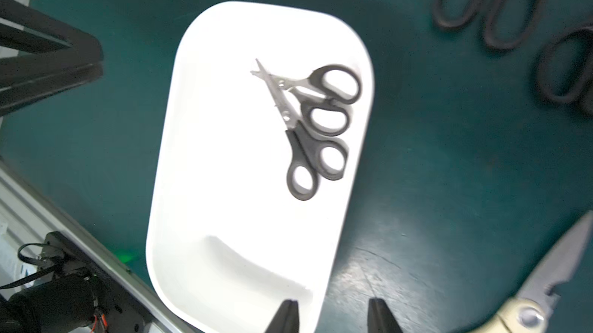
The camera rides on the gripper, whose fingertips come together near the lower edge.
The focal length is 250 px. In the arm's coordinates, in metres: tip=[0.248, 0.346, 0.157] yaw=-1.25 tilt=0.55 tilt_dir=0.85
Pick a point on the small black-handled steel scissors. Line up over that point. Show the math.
Small black-handled steel scissors: pixel (307, 147)
Spot straight below the gripper: (371, 237)
Gap right in the picture ≈ -0.059 m
Gap up in the picture ≈ 0.077 m
Picture right, in the arm's axes = (cos(yaw), sin(yaw)) = (cos(-1.25), sin(-1.25)) = (0.315, -0.949)
Picture up, in the arm's axes = (-sin(yaw), cos(yaw)) = (0.949, 0.315)
Move = gap right × picture right + gap up × picture up = -0.059 × (0.315, -0.949) + 0.077 × (0.949, 0.315) = (0.054, 0.080) m
New position = tip + move = (0.248, 0.346) + (0.054, 0.080) = (0.302, 0.426) m
Length of the move = √(0.054² + 0.080²) = 0.097 m
Lined up before the move (within 0.02 m)? 0.097 ≥ 0.02, so no
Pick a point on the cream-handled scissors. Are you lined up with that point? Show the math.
Cream-handled scissors: pixel (519, 322)
Spot straight below the gripper: (371, 237)
Gap right in the picture ≈ 0.116 m
Gap up in the picture ≈ -0.053 m
Picture right, in the arm's axes = (cos(yaw), sin(yaw)) = (cos(-1.25), sin(-1.25)) = (0.315, -0.949)
Picture up, in the arm's axes = (-sin(yaw), cos(yaw)) = (0.949, 0.315)
Move = gap right × picture right + gap up × picture up = 0.116 × (0.315, -0.949) + (-0.053) × (0.949, 0.315) = (-0.014, -0.127) m
New position = tip + move = (0.248, 0.346) + (-0.014, -0.127) = (0.234, 0.219) m
Length of the move = √((-0.014)² + (-0.127)²) = 0.128 m
Lined up (within 0.02 m)? 0.128 ≥ 0.02, so no
